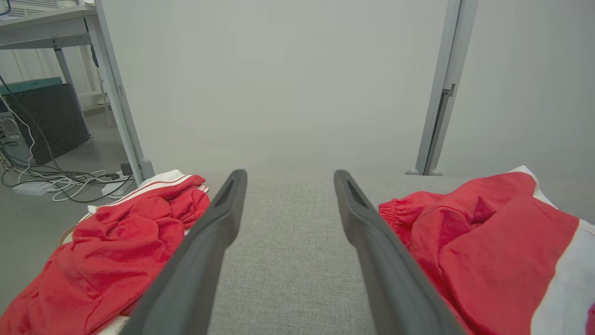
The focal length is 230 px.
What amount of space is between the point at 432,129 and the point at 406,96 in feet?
0.436

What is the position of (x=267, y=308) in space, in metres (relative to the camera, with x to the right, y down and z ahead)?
(-0.028, 0.135, 0.209)

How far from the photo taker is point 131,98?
756 millimetres

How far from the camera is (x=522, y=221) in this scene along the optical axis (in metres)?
0.217

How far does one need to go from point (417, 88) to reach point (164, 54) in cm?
75.2

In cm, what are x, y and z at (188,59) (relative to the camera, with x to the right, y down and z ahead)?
(-33.0, -31.3, 67.7)

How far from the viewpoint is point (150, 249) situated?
0.236 m

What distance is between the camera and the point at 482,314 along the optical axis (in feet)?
0.515

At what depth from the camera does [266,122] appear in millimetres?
727

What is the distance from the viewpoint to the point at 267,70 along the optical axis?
662mm

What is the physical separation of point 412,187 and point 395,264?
1.228 feet

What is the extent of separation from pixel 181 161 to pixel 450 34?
0.923 metres

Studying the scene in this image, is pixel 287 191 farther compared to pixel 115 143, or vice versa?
pixel 115 143

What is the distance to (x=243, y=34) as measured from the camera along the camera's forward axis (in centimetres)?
62.8

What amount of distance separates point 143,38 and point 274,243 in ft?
2.472

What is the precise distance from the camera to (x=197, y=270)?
6.2 centimetres

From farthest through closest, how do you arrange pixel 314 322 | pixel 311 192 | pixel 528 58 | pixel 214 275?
1. pixel 528 58
2. pixel 311 192
3. pixel 314 322
4. pixel 214 275

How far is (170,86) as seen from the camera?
72.0 centimetres

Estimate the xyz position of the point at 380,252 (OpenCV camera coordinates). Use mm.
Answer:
(24, 26, 66)

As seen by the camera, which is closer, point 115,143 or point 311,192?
point 311,192

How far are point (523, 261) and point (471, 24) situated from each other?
61.3cm

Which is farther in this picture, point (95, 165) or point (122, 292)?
point (95, 165)

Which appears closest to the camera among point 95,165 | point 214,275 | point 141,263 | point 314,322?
point 214,275
